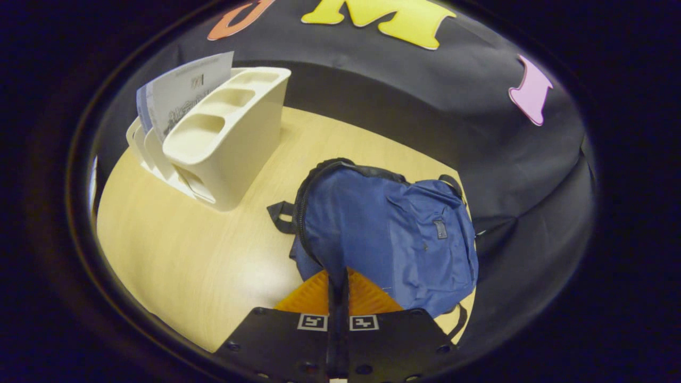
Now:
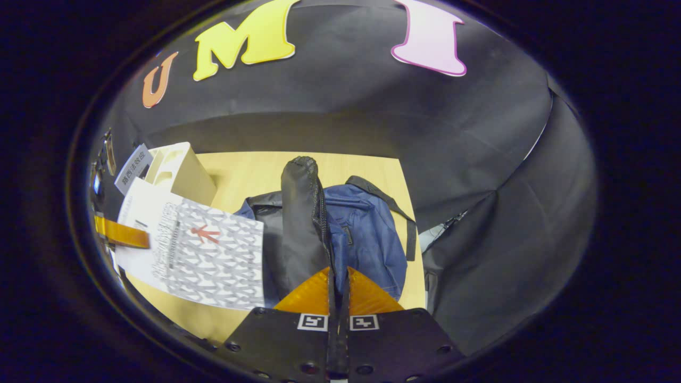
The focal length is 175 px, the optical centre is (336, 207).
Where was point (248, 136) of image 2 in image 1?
[336, 99]
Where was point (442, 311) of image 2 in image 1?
hidden
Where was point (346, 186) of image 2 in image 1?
[440, 182]
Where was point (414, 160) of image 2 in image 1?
[472, 176]
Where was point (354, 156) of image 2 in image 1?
[427, 157]
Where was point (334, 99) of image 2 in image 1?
[448, 102]
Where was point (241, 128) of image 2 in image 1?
[334, 87]
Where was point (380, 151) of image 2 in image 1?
[451, 159]
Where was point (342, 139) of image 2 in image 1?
[429, 138]
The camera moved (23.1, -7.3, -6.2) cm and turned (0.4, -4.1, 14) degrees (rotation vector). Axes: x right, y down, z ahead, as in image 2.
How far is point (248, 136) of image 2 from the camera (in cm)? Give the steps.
Same point in image 1: (336, 99)
Lens distortion: too large to triangulate
Depth ≈ 47.1 cm
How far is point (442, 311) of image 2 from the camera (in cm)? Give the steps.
Same point in image 1: hidden, so can't triangulate
Depth ≈ 61.1 cm
